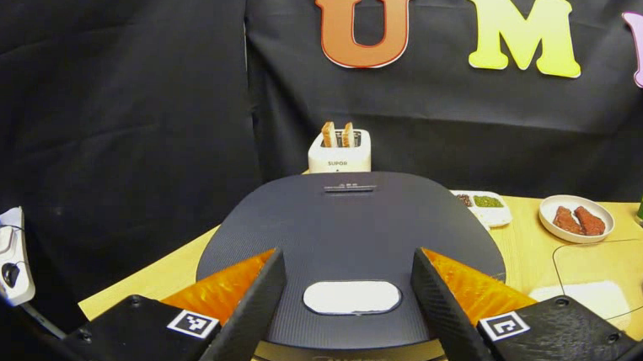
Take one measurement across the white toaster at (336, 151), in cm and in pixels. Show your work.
Physical size ≈ 11.3 cm
Opposite edges: (308, 152), (371, 150)
Size in pixels = √((371 − 308)² + (152 − 150)²) = 63 px
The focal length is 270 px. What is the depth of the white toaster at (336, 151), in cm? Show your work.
Depth = focal length × physical size / size in pixels = 270 × 11.3 / 63 = 48.4 cm
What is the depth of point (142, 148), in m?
0.580
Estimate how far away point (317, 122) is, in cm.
77.7
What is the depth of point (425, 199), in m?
0.232
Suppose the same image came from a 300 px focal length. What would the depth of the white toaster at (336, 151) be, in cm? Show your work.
Depth = focal length × physical size / size in pixels = 300 × 11.3 / 63 = 53.8 cm
